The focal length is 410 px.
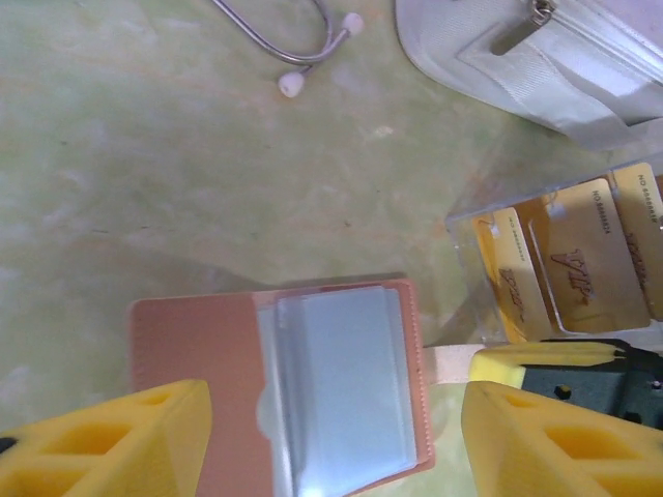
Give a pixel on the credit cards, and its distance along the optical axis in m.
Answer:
(575, 264), 0.232 m

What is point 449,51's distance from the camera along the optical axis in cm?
24.6

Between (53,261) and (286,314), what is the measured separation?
0.100 metres

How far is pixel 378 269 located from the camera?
23.2 centimetres

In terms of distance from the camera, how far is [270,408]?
187 millimetres

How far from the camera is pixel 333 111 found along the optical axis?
23.5 centimetres

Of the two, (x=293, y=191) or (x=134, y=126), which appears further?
(x=293, y=191)

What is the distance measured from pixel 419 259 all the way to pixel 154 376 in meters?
0.155

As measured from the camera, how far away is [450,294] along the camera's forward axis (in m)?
0.253

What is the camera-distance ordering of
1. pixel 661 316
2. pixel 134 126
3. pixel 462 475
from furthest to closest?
pixel 462 475 > pixel 661 316 > pixel 134 126

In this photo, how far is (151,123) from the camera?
188 millimetres

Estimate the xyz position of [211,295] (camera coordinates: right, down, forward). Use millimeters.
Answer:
(-55, 22, 188)

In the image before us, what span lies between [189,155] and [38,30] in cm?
7.9

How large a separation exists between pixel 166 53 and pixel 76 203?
0.085 meters

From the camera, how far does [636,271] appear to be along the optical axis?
0.711ft

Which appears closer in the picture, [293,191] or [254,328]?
[254,328]

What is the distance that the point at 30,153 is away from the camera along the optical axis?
0.165 metres

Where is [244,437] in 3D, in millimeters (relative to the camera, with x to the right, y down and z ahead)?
(-38, 84, 179)
